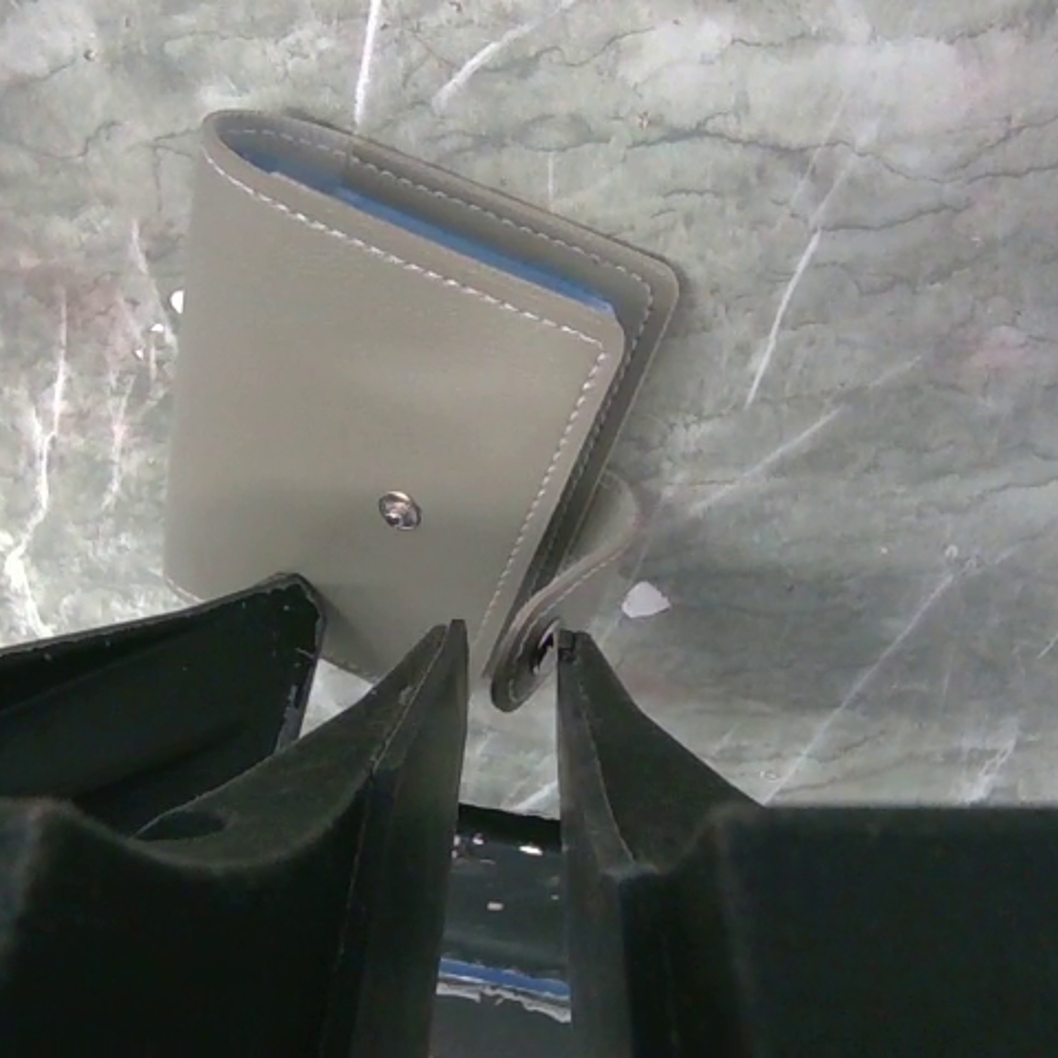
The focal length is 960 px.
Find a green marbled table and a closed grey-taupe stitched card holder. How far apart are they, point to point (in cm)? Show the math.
Green marbled table: pixel (1026, 331), depth ≈ 15.0 cm
Closed grey-taupe stitched card holder: pixel (364, 397), depth ≈ 16.2 cm
Difference across the image ≈ 10.7 cm
Depth difference = 16.2 − 15.0 = 1.2 cm
Total distance = √(difference across the image² + depth difference²) = √(10.7² + 1.2²) = 10.8 cm
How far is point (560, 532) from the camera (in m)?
0.177
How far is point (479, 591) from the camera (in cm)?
17.9
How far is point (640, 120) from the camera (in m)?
0.145
